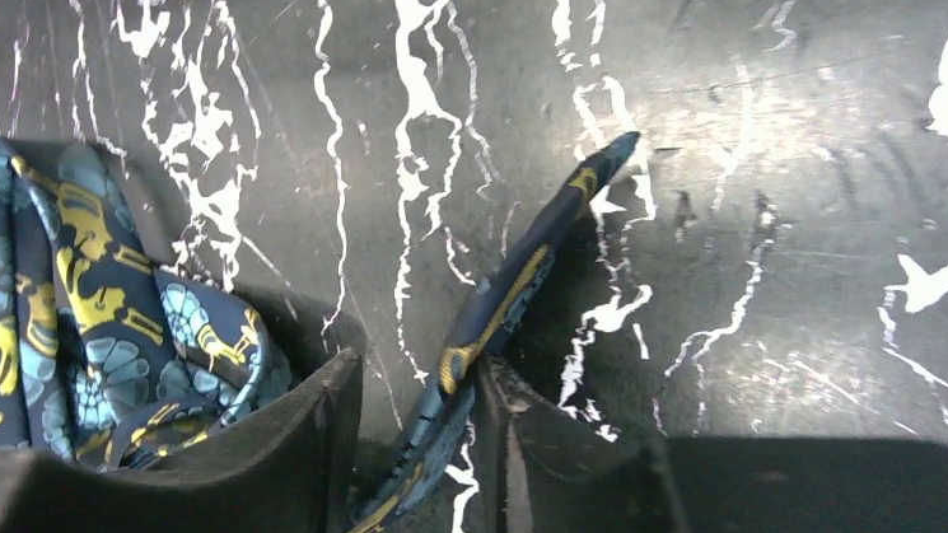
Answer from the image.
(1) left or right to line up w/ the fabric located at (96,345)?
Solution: Left.
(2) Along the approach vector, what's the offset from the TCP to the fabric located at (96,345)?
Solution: Approximately 4.5 cm.
